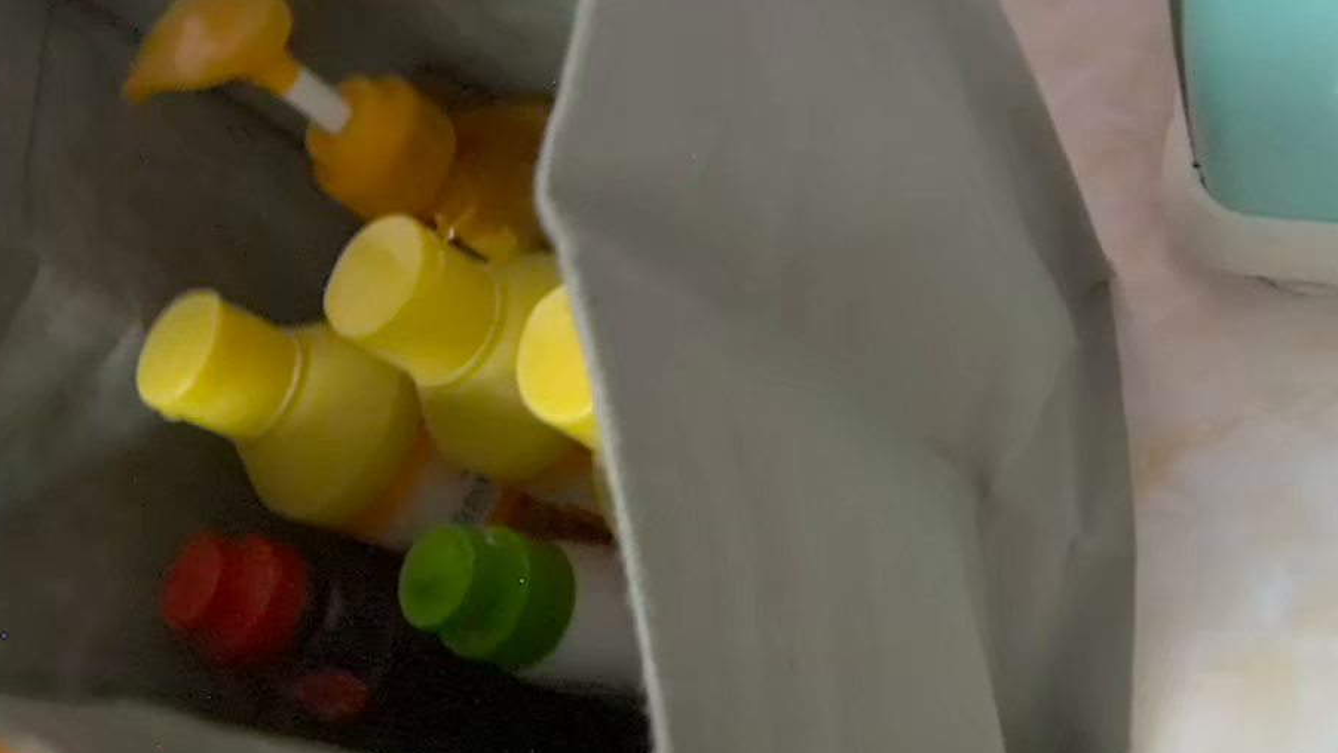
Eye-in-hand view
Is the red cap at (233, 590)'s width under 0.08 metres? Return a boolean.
True
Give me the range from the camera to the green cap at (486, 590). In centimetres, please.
~23.6 centimetres.
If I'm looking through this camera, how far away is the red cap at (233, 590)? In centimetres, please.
~26.2 centimetres.
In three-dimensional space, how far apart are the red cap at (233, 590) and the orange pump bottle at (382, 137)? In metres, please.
~0.117 metres.
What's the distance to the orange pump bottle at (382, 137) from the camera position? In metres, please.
~0.257 metres.
